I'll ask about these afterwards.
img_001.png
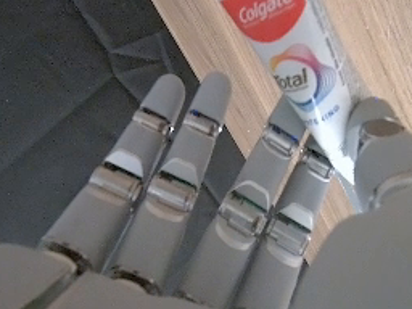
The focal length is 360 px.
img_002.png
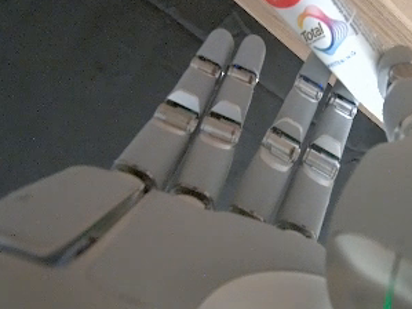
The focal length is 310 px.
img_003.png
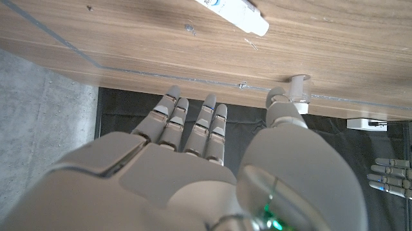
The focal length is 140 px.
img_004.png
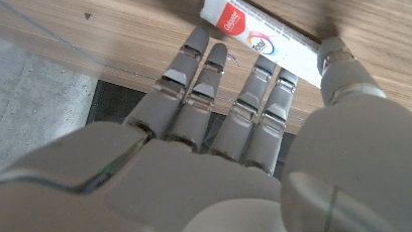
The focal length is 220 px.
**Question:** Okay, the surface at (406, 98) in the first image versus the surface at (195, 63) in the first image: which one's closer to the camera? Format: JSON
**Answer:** {"value": "surface at (406, 98) in the first image"}

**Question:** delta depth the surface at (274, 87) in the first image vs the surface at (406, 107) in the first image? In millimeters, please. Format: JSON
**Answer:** {"value_mm": 150}

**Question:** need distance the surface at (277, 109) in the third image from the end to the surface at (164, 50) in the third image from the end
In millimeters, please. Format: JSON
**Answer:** {"value_mm": 249}

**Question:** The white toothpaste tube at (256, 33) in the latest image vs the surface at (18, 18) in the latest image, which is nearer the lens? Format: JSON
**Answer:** {"value": "white toothpaste tube at (256, 33) in the latest image"}

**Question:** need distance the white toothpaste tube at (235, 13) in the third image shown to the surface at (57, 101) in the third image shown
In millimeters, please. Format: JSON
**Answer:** {"value_mm": 685}

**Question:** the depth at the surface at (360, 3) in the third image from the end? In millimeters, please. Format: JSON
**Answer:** {"value_mm": 300}

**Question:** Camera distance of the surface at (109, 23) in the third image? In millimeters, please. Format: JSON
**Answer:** {"value_mm": 226}

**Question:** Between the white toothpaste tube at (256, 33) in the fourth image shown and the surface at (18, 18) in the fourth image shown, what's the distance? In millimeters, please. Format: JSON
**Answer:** {"value_mm": 337}

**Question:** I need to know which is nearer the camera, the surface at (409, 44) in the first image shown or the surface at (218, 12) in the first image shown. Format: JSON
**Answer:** {"value": "surface at (409, 44) in the first image shown"}

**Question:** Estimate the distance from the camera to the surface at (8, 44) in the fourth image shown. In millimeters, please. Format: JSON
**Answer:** {"value_mm": 542}

